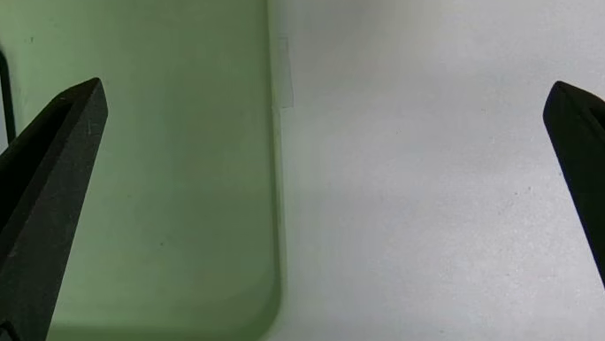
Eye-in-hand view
1. What is the direct line distance between the spot at pixel (470, 95) and the spot at pixel (462, 102) in cm?
0.4 cm
2. How far away from the viewer does the spot at pixel (470, 95) sit?
Options: 33.8 cm | 12.1 cm | 24.0 cm | 17.0 cm
24.0 cm
3. Guess how far the spot at pixel (24, 289) is from the lens.
Options: 18.0 cm | 5.2 cm | 7.9 cm | 11.9 cm
7.9 cm
4. The spot at pixel (190, 336) — depth?
Options: 7.5 cm | 27.7 cm | 3.9 cm | 14.4 cm
27.7 cm
5. How far is the spot at pixel (24, 289) located from the spot at pixel (495, 28)?
Options: 20.7 cm | 31.8 cm
20.7 cm
6. How far away does the spot at pixel (495, 28) sit from the point where this was shot?
Options: 23.3 cm | 37.2 cm
23.3 cm
